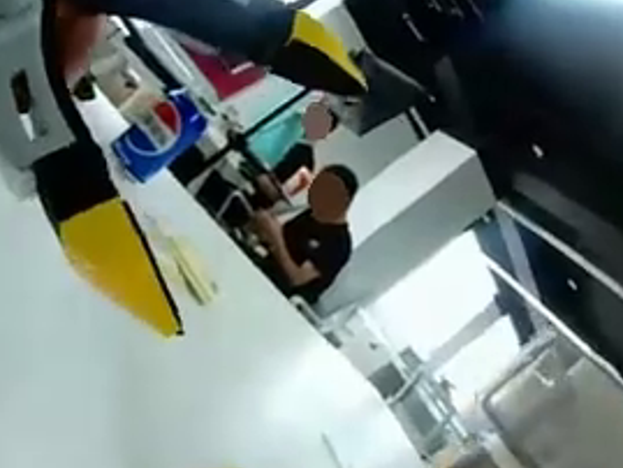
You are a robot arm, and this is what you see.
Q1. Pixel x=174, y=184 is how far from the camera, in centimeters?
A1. Approximately 74.3 cm

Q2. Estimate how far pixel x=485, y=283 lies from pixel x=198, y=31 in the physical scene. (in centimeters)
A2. Approximately 551.5 cm

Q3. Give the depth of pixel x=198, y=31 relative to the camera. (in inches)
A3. Approximately 7.4 in

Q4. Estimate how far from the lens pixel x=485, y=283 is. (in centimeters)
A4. Approximately 528.3 cm

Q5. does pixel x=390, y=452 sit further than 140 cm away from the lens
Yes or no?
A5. No

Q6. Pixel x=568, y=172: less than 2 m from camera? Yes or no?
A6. No

